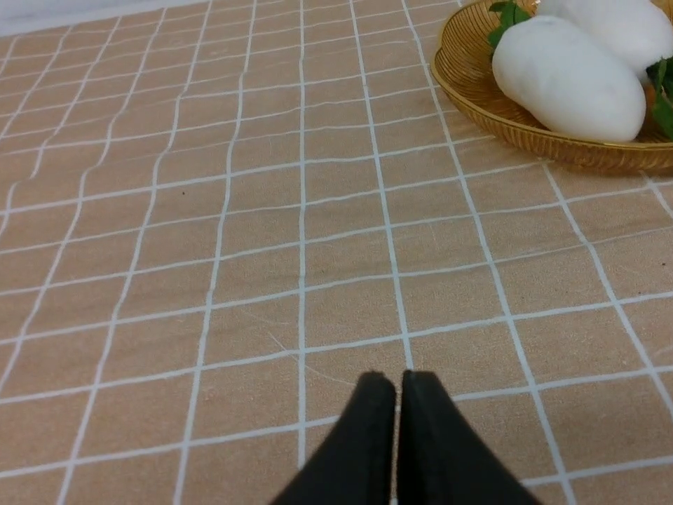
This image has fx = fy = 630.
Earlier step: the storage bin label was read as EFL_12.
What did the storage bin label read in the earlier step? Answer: EFL_12
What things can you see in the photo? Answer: A gold-coloured dish, white radish-like items with green leaves, a brown surface with white grid lines, and dark gripper fingers.
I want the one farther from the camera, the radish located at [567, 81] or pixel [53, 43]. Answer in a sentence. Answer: It would be pixel [53, 43].
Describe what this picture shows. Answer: A dark two-fingered gripper is over a brown surface with a white grid pattern, with a gold-coloured basket or dish holding plump white radish-like items at the top right.
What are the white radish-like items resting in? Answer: They are in the gold-coloured dish, which sits on the grid-patterned surface.
